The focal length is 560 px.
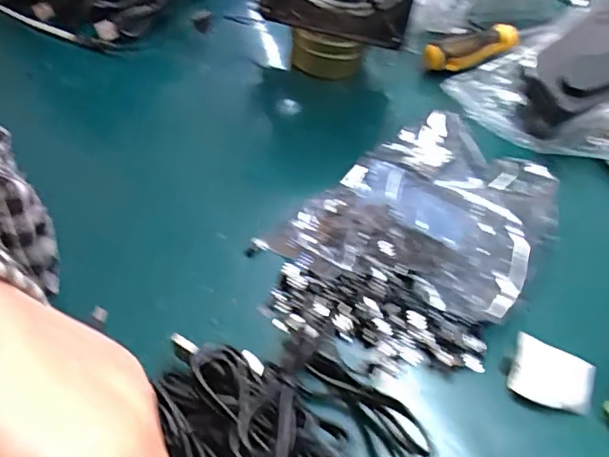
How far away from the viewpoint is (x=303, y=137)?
485mm

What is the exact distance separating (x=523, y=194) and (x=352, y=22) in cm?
20.1

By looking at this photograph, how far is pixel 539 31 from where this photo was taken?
1.665 feet

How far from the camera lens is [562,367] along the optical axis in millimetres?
290

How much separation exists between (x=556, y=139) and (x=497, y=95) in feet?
0.21

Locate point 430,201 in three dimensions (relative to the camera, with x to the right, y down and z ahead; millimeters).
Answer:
(80, -17, 358)

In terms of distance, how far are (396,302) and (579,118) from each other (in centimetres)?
20.8

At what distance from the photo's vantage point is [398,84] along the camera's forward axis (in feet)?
1.65

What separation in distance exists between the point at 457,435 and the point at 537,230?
0.532 feet

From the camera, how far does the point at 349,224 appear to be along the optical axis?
0.34 m

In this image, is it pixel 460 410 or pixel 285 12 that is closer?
pixel 460 410

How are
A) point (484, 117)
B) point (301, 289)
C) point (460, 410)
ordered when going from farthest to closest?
point (484, 117) > point (301, 289) > point (460, 410)

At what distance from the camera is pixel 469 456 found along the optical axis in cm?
25.9

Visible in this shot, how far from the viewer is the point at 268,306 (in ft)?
0.99

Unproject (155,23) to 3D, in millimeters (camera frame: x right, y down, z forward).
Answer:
(-124, -171, 470)

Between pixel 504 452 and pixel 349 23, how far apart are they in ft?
1.10

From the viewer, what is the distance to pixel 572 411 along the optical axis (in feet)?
0.91

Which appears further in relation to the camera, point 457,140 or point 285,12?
point 285,12

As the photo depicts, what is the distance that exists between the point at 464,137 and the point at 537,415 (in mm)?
180

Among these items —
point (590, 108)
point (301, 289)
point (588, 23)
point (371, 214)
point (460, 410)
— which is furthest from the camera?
point (588, 23)

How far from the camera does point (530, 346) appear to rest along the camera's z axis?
29.9 centimetres

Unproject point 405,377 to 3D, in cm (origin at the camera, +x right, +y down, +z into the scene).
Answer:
(5.1, 7.5, 28.5)

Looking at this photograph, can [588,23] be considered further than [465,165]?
Yes
